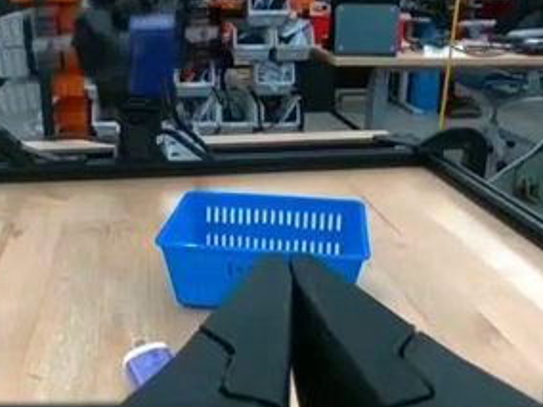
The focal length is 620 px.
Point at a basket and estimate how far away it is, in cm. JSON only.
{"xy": [228, 226], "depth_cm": 53.6}
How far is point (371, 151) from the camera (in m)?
0.793
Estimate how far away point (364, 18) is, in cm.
221.3
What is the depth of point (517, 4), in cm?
334.0
